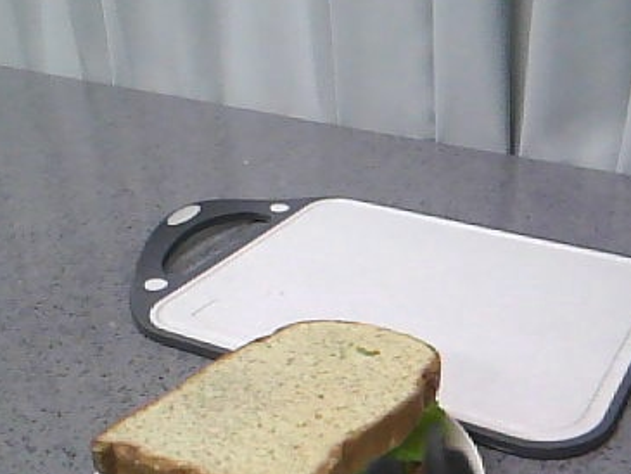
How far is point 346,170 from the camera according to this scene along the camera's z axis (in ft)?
2.660

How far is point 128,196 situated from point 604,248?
1.342 ft

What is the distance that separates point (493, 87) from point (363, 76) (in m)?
0.142

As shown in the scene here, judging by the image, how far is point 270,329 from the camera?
1.789 feet

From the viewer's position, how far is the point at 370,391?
377 millimetres

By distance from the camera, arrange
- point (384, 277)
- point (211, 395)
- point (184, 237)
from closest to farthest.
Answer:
point (211, 395), point (384, 277), point (184, 237)

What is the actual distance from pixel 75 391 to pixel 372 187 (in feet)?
1.150

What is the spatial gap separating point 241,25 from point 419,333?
0.529 meters

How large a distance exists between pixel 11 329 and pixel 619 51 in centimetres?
55.1

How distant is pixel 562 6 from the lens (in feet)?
2.472

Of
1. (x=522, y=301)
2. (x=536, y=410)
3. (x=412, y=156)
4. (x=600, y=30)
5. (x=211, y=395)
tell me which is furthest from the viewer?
(x=412, y=156)

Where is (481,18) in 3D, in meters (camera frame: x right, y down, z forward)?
(0.154, -0.203, 0.794)

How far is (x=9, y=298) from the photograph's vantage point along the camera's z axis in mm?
612

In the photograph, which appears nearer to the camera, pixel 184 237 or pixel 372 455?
pixel 372 455

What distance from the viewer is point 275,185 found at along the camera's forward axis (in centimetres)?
78.2

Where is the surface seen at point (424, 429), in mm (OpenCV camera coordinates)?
(50, 89, 387)

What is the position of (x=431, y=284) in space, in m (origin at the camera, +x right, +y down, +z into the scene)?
(0.081, 0.033, 0.589)

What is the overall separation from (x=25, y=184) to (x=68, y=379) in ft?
1.101

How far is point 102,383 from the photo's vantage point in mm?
515

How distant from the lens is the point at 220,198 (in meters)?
0.761

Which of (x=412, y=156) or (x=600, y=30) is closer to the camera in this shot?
(x=600, y=30)

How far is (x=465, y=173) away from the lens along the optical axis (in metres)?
0.792

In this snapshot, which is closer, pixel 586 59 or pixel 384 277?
pixel 384 277
